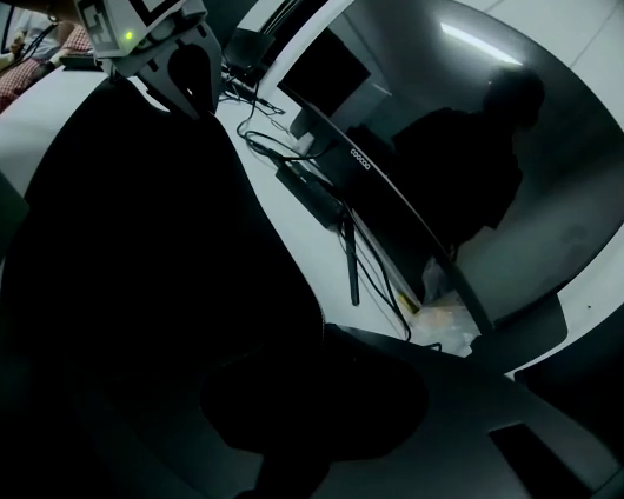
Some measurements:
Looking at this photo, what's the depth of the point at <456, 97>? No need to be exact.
144 millimeters.
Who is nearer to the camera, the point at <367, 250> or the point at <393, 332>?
The point at <393, 332>.
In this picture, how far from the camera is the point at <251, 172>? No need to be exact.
247 millimeters.
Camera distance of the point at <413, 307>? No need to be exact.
301 millimeters.
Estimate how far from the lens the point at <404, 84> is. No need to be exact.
180 millimeters.
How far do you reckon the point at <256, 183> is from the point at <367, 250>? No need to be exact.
220 millimeters.
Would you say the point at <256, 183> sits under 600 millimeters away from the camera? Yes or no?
Yes.
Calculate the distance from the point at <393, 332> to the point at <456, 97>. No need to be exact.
337 millimeters.
